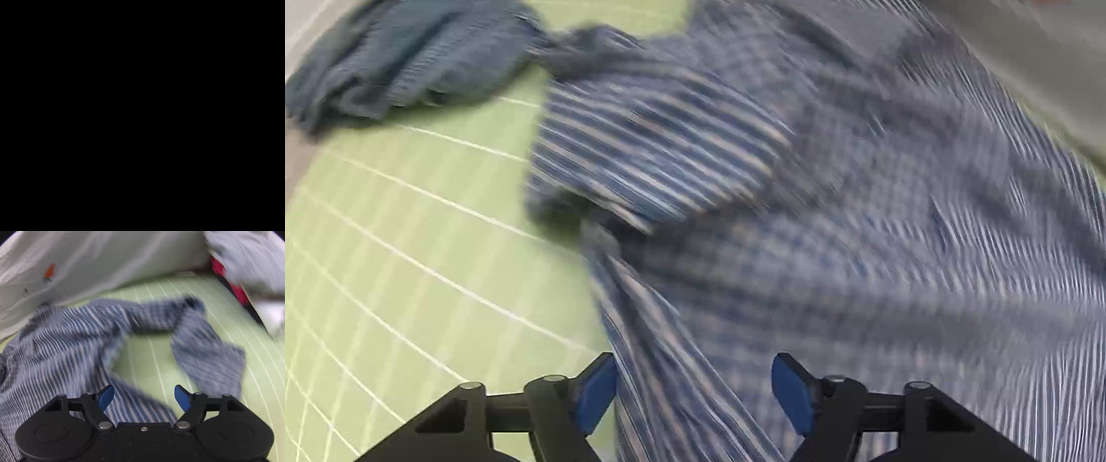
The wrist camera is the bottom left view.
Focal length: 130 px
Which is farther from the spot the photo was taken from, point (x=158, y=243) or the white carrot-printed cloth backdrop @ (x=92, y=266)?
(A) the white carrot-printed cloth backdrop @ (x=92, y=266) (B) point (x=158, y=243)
A
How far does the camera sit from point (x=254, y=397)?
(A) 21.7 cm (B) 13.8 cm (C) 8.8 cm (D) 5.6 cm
B
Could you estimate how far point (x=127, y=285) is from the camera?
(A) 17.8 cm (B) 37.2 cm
B
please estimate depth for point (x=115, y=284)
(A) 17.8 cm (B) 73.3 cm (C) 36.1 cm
C
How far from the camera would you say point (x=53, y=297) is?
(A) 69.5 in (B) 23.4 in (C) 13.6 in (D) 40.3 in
C
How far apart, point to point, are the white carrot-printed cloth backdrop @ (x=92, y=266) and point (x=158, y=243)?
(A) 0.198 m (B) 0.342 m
A
